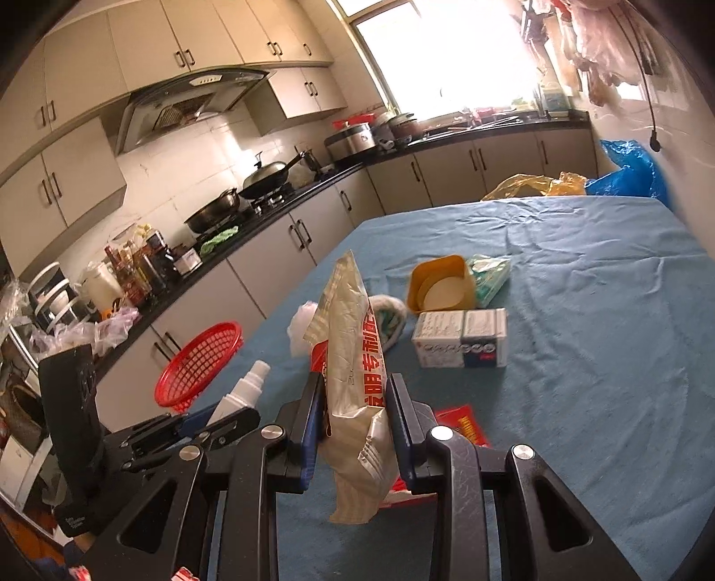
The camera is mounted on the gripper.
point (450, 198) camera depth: 58.4 in
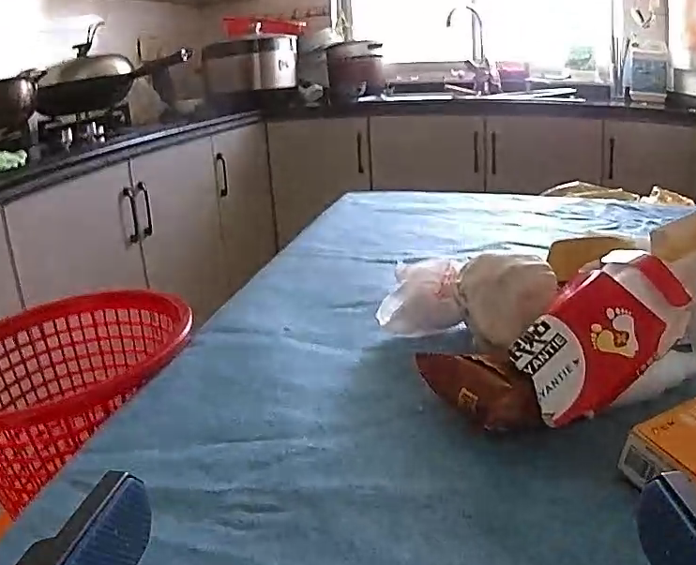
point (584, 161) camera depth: 64.6 in
